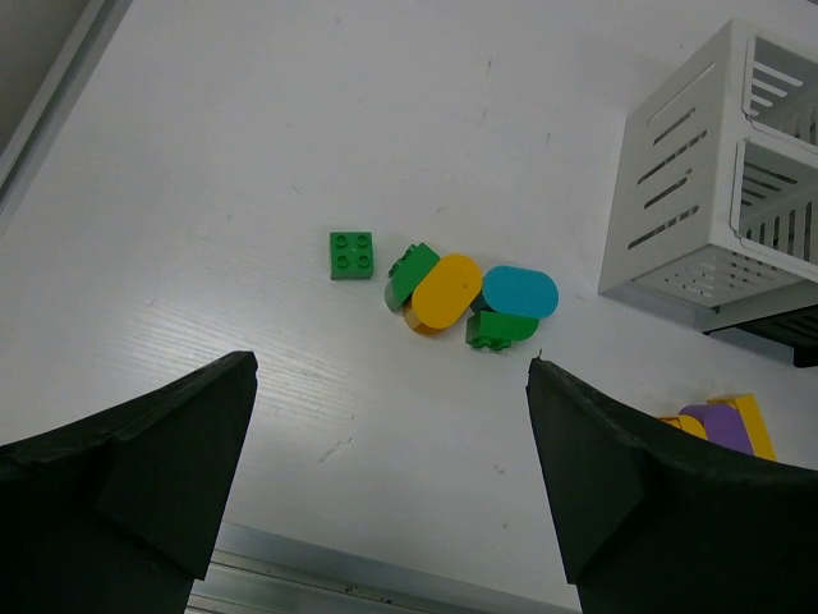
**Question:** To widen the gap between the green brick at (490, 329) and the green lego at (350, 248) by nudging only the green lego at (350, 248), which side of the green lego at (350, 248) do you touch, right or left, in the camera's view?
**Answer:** Right.

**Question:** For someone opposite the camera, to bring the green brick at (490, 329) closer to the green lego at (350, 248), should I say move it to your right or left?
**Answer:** Right.

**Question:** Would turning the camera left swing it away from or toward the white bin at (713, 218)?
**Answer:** Away from.

